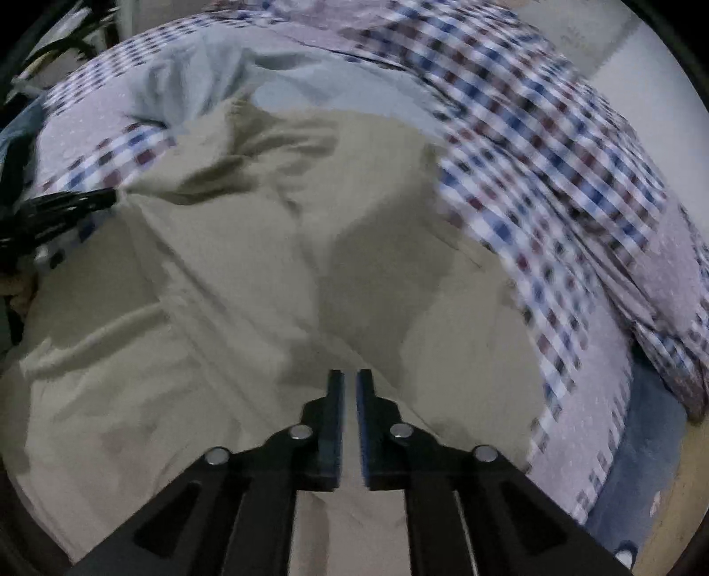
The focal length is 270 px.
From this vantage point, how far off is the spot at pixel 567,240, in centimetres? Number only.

34.9

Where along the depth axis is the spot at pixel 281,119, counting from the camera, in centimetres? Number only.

20.1

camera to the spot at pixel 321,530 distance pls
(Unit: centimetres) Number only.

16.6

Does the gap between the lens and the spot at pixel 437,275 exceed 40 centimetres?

no

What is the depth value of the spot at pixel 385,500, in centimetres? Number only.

18.6

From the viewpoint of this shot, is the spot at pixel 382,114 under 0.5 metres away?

yes

